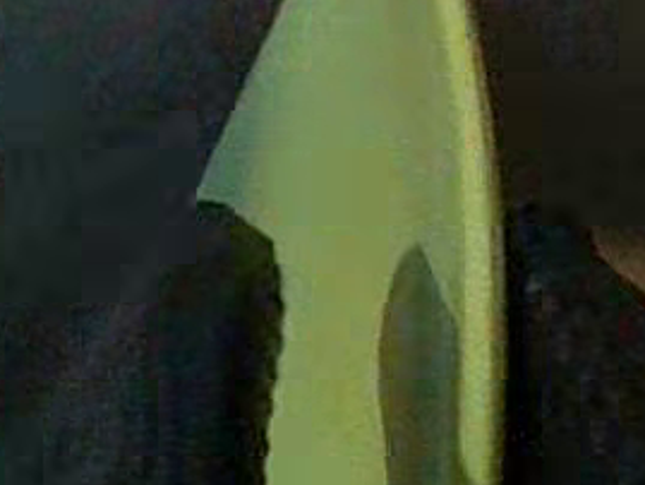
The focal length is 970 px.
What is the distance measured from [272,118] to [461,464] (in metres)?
0.134

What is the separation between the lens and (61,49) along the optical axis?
251mm

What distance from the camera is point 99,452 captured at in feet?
0.213

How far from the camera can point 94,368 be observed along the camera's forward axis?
0.238 ft

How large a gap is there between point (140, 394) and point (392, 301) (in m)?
0.063

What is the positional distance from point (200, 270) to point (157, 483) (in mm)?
22

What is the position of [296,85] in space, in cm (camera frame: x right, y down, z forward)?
(-0.5, -3.1, 18.5)

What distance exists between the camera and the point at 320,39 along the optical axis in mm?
172

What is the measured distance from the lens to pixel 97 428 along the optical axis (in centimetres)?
6.7

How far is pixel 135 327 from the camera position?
74 mm

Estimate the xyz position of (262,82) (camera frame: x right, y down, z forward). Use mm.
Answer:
(-13, -35, 205)

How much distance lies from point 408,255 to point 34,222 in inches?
6.56

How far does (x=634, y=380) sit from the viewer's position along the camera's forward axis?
0.069 meters

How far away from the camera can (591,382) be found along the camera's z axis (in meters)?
0.069

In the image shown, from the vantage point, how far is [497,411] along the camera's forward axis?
2.96 inches

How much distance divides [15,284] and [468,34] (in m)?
0.195

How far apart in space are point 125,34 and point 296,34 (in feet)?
0.296

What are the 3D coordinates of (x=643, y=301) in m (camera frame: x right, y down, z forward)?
(0.026, 0.005, 0.078)
